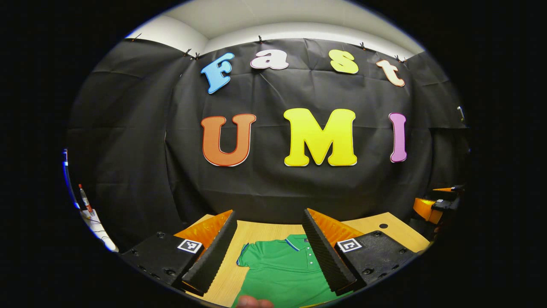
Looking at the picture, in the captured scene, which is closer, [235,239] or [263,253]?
[263,253]

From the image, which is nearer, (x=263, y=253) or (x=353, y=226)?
(x=263, y=253)

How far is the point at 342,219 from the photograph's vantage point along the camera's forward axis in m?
0.563

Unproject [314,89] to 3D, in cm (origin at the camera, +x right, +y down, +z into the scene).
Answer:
(20.7, -36.9, 56.6)

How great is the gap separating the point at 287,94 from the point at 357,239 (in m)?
0.657

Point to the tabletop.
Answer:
(383, 226)

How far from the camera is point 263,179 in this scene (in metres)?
0.605

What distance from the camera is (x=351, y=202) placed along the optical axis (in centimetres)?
55.2

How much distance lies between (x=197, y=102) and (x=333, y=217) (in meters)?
1.029

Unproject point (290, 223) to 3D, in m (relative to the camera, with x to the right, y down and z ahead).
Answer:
(0.092, 0.376, 0.595)

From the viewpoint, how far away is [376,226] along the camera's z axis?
42.1 cm

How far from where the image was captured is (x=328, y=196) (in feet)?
1.862

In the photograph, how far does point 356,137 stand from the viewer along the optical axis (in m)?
0.542

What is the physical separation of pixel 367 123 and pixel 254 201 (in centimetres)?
69.8

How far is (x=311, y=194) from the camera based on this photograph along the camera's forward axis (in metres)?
0.577

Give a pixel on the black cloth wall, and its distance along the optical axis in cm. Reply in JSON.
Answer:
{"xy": [274, 188], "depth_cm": 59.9}

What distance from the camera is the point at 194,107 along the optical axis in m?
0.645

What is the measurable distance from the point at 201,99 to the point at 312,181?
77.8 centimetres

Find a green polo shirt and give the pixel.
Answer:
(282,270)

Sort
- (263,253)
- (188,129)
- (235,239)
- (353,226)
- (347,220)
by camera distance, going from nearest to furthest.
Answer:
(263,253) < (235,239) < (353,226) < (347,220) < (188,129)

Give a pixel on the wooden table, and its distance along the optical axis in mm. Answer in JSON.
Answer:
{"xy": [257, 233], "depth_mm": 498}
